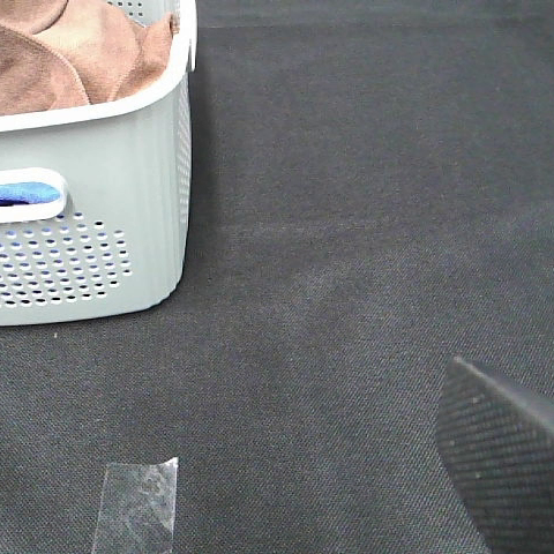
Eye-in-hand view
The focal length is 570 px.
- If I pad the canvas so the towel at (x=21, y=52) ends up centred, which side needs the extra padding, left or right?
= left
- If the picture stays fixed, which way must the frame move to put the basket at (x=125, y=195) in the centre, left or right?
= left
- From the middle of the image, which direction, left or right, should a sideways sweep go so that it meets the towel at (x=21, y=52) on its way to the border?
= left
